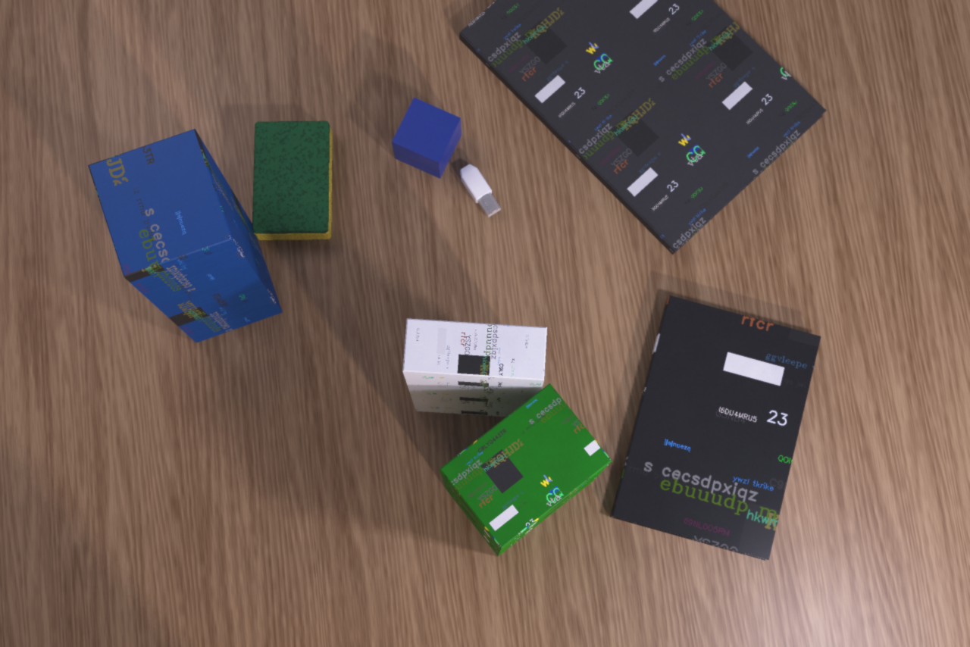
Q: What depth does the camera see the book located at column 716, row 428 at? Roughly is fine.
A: The camera sees the book located at column 716, row 428 at a depth of 1019 millimeters.
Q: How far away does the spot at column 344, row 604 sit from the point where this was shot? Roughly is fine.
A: The spot at column 344, row 604 appears at a camera distance of 1006 millimeters.
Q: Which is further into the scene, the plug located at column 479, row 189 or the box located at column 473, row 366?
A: Of the plug located at column 479, row 189 and the box located at column 473, row 366, the more distant from the viewpoint is the plug.
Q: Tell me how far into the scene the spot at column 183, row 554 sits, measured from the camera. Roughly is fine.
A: Seen from the camera, the spot at column 183, row 554 lies at a depth of 1013 millimeters.
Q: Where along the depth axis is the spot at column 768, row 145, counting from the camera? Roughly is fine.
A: Measured from the camera, the spot at column 768, row 145 is 1065 millimeters away.
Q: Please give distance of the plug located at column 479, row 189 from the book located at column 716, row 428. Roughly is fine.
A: The vector from the plug located at column 479, row 189 to the book located at column 716, row 428 has a length of 259 millimeters.
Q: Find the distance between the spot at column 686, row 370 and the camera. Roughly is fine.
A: The depth of the spot at column 686, row 370 is 1028 millimeters.
